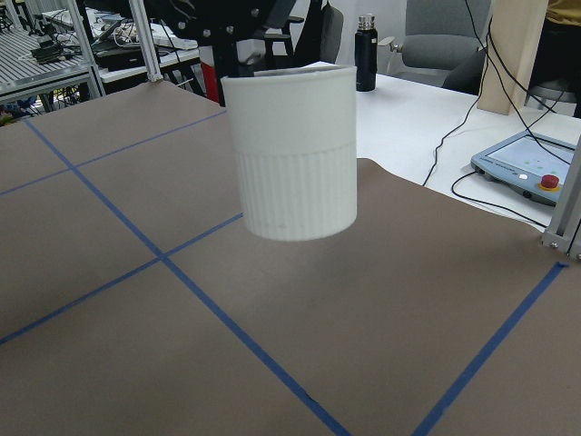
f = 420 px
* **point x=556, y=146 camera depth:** 36.7 inches.
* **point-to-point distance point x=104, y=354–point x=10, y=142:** 31.0 inches.
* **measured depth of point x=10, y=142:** 39.8 inches.
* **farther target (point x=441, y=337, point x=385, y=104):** Point x=385, y=104.
